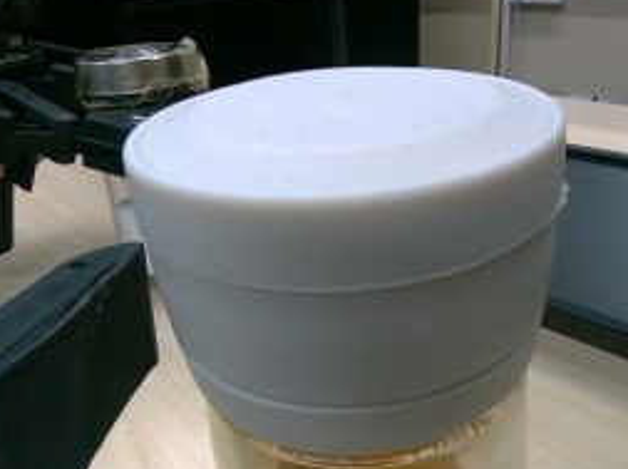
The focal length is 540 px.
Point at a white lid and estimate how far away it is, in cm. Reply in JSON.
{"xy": [348, 179], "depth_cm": 5.6}
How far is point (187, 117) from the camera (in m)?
0.075
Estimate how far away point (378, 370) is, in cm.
6.4
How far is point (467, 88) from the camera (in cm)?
8.1
